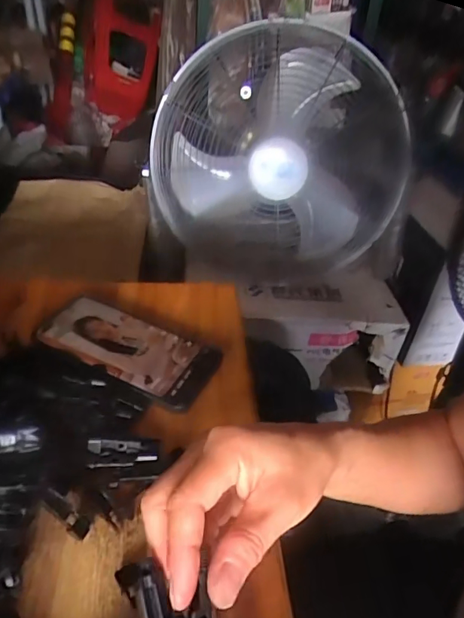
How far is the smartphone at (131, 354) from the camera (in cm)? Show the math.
Edge pixels: (58, 311), (206, 385)
Actual span parallel to the image plane ≈ 15.0 cm
Span in the image = √((206 - 58)² + (385 - 311)²) = 165 px
Focal length ≈ 480 px
Depth = focal length × actual span / span in the image = 480 × 15.0 / 165 = 43.6 cm
